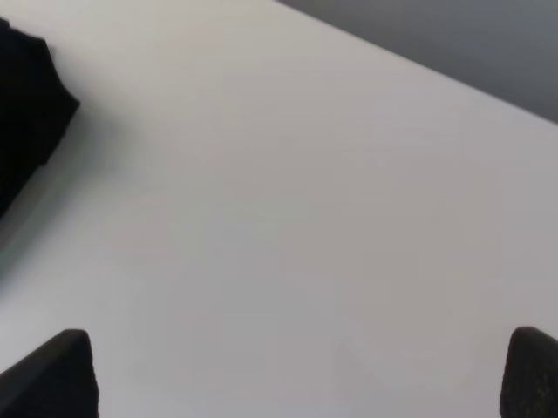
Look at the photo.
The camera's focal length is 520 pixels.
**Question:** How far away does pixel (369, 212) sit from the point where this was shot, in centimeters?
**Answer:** Pixel (369, 212) appears at a camera distance of 38.0 centimetres.

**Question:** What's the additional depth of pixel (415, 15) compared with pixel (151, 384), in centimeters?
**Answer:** Relative to the camera, pixel (415, 15) is deeper than pixel (151, 384) by 11.4 centimetres.

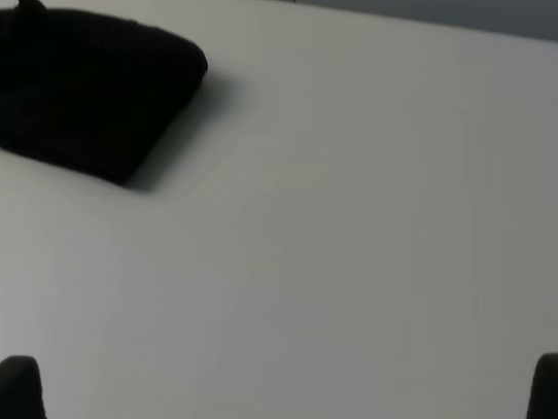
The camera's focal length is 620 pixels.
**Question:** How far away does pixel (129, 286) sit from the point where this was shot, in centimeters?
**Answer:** Pixel (129, 286) appears at a camera distance of 43.5 centimetres.

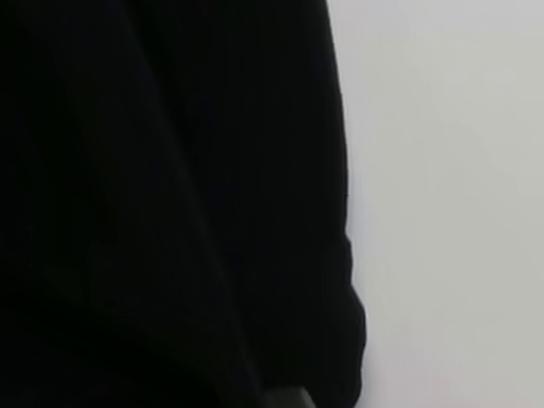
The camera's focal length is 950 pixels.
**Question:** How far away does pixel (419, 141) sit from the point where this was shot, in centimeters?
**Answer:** Pixel (419, 141) appears at a camera distance of 30.0 centimetres.

